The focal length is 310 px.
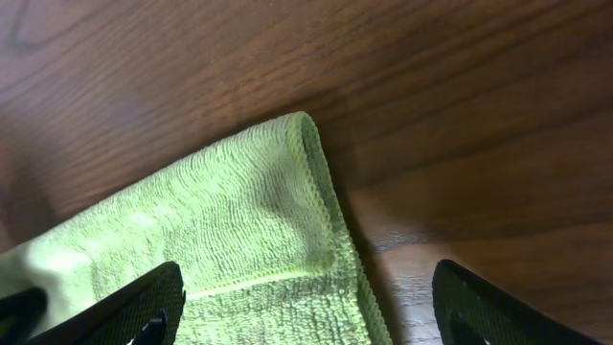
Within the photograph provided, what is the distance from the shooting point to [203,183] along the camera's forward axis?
0.466 feet

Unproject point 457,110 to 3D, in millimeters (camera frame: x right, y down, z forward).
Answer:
(54, -21, 108)

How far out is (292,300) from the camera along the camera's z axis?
0.12 m

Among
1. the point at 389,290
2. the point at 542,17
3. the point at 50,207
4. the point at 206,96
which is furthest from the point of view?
the point at 50,207

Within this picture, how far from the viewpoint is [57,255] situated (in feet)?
0.66

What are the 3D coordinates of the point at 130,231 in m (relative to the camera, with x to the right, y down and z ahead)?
(-0.096, 0.033, 0.172)

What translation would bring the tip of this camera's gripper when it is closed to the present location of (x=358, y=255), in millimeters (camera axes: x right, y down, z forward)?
(22, -2, 28)

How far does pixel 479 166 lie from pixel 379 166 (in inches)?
1.34

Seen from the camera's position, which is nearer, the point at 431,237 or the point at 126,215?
the point at 431,237

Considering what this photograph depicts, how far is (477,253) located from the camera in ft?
0.35

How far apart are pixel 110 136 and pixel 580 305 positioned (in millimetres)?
243

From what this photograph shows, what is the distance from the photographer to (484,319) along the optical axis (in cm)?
6.6

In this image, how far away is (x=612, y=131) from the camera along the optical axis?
0.09 metres

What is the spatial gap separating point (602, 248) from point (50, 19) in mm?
348

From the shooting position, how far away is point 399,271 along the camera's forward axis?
11.7cm

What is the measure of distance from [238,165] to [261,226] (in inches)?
1.08

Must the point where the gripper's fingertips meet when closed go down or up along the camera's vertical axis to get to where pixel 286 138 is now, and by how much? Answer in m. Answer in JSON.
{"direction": "up", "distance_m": 0.047}

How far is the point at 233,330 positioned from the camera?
14.2 centimetres

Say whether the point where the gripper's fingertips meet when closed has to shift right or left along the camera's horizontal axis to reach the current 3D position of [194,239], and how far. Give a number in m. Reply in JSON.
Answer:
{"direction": "left", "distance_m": 0.053}

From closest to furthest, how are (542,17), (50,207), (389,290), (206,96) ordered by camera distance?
(542,17)
(389,290)
(206,96)
(50,207)

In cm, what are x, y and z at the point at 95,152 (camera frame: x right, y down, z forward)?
(-14.1, -1.2, 20.9)

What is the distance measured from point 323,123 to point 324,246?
5.1cm

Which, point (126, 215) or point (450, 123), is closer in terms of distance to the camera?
point (450, 123)

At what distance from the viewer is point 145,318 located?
76mm

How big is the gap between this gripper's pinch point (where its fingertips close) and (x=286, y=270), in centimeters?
3.1

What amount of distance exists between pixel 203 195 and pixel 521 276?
0.415 feet
